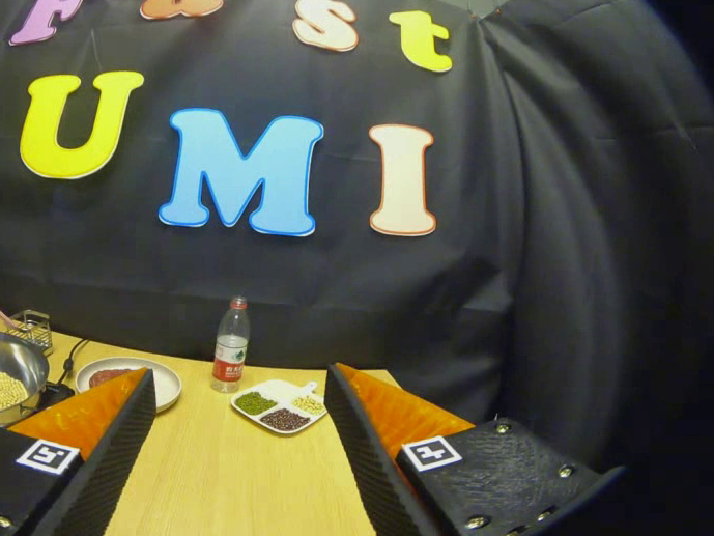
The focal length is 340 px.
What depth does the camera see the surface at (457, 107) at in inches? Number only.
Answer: 30.9
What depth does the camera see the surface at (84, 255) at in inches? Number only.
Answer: 22.0
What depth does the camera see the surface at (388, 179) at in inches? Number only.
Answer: 29.5
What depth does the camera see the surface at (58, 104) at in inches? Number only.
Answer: 18.2
